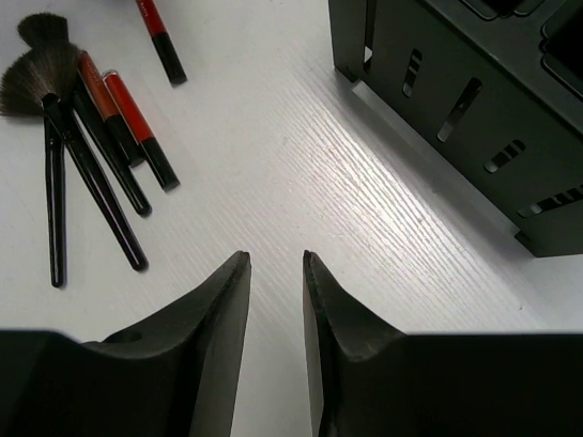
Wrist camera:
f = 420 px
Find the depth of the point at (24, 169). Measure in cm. Approximately 32.4 cm.
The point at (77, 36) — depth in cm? 33.3 cm.
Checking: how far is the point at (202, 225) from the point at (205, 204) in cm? approx 1.5 cm
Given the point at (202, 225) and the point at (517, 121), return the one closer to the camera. It's the point at (517, 121).
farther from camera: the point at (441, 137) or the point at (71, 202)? That's the point at (71, 202).
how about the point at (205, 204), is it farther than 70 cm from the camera No.
